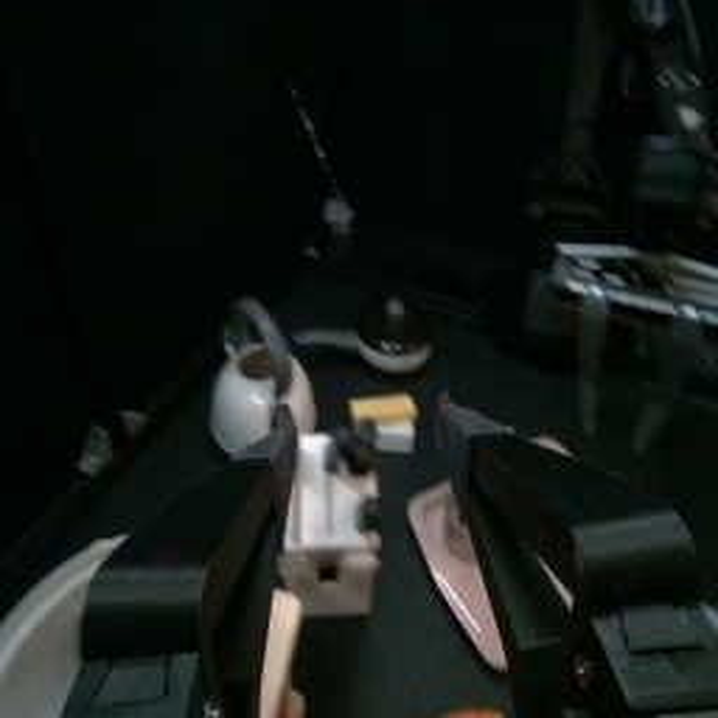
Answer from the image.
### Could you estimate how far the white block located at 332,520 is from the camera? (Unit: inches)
12.4 inches

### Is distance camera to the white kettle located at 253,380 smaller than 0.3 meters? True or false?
False

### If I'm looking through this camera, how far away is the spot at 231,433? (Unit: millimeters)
482 millimeters

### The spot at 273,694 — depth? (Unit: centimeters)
24.0 centimeters

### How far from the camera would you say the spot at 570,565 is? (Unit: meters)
0.075 meters

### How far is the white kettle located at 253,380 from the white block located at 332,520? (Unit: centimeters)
21.1 centimeters

